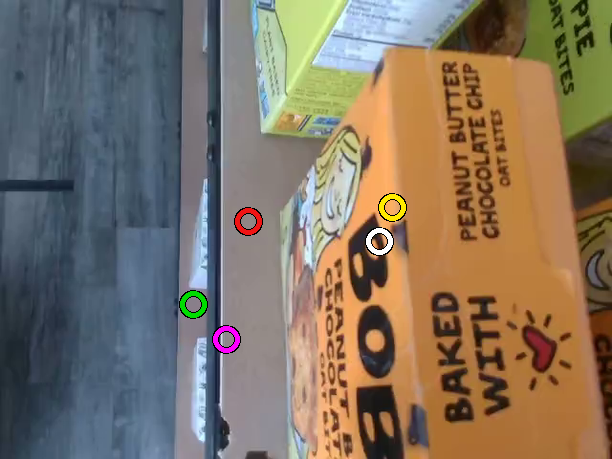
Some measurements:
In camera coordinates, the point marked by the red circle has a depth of 28.0cm.
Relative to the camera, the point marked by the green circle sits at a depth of 87.9cm.
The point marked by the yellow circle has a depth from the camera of 13.7cm.
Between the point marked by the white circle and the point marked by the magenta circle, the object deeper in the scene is the point marked by the magenta circle.
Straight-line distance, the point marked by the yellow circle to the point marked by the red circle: 15.2cm.
